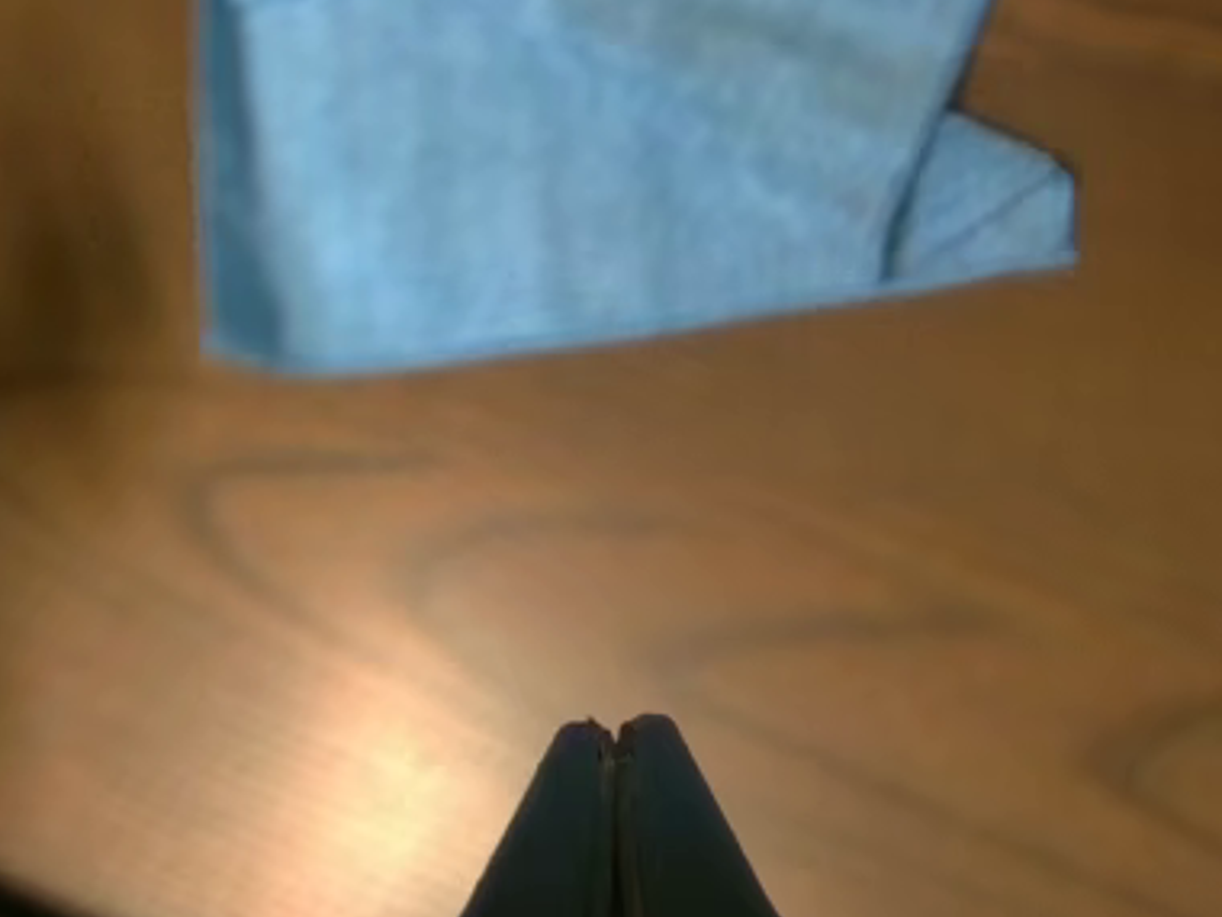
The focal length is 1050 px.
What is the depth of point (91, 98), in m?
0.426
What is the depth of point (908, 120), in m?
0.341
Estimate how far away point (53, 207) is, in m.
0.425
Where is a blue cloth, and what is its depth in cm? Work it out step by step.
Pixel: (586, 53)
Opposite edges: (197, 106), (940, 106)
Apparent size = 940 - 197 = 743 px
True size ≈ 27.7 cm
Distance = focal length * true size / apparent size = 1050 * 27.7 / 743 = 39.1 cm
